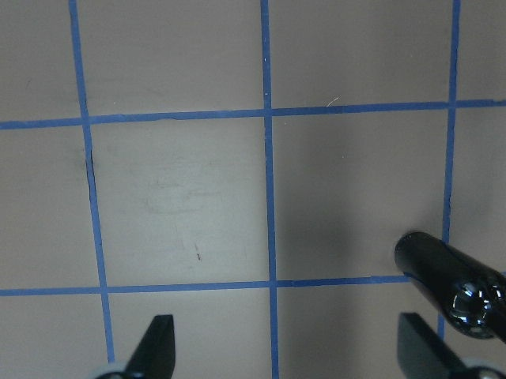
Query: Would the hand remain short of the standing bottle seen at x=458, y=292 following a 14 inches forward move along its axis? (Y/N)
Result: N
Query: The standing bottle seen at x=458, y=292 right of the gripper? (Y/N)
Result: Y
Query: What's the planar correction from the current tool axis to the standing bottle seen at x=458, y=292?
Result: right by 7.3 inches / down by 2.4 inches
